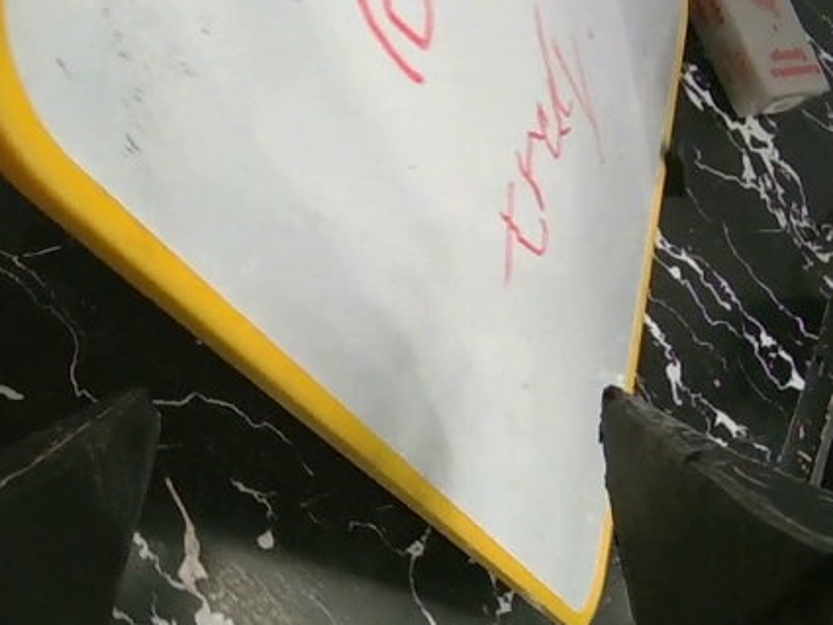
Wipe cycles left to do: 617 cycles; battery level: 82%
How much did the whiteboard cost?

I can't tell its price from this view.

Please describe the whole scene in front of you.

A whiteboard with a yellow edge lies on a black surface with white marble-like veins, and there is red handwriting on it. A small whitish box with red print sits near the top right corner. Two dark gripper fingers reach in from the lower left and lower right.

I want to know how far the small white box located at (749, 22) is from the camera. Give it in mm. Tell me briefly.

Its depth is about 460 mm.

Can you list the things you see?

A whiteboard, a small box, a marbled surface and gripper fingers.

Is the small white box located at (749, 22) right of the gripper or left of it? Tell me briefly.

Looks like right.

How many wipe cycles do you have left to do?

617 cycles.

